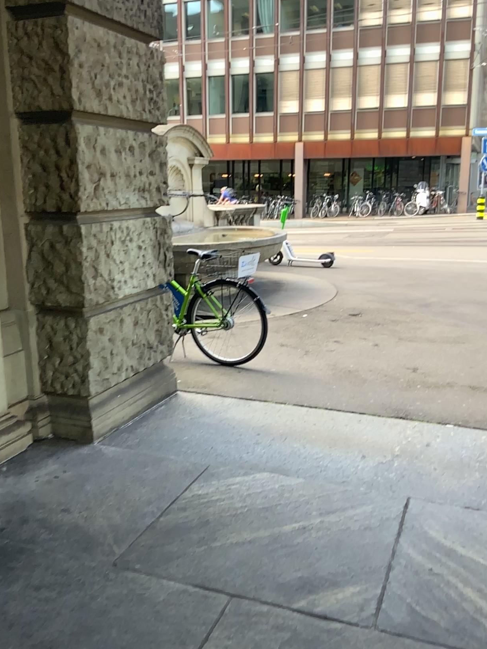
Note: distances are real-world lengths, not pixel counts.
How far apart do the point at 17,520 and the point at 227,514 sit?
0.90 meters

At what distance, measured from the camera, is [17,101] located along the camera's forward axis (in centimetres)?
330

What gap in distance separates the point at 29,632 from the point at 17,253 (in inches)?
79.1

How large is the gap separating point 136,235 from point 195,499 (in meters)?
1.66

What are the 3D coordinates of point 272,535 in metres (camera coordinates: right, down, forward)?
(0.12, 0.85, 2.57)

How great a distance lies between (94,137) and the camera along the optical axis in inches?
133

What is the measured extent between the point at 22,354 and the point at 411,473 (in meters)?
2.17

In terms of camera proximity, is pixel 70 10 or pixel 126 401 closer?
pixel 70 10

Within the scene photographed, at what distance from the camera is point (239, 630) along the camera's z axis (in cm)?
205

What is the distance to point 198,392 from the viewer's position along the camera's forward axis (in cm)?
440

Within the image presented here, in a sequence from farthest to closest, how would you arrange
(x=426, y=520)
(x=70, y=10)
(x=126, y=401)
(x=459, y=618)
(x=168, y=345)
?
(x=168, y=345), (x=126, y=401), (x=70, y=10), (x=426, y=520), (x=459, y=618)

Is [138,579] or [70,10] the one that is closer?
[138,579]

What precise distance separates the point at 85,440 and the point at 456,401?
2359mm

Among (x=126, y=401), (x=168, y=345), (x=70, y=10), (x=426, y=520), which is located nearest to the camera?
(x=426, y=520)

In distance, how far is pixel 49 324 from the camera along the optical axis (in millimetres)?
3557

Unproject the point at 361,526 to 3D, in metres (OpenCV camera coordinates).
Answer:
(0.49, 0.84, 2.63)

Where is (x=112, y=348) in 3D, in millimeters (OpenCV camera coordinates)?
(-771, 139, 3709)

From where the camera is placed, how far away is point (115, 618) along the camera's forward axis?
2.10 meters

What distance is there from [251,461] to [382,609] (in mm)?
1226

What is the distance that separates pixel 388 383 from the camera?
448 centimetres

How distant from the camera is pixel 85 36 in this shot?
3212 mm

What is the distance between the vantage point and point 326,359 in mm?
4991

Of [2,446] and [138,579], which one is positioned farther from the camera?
[2,446]
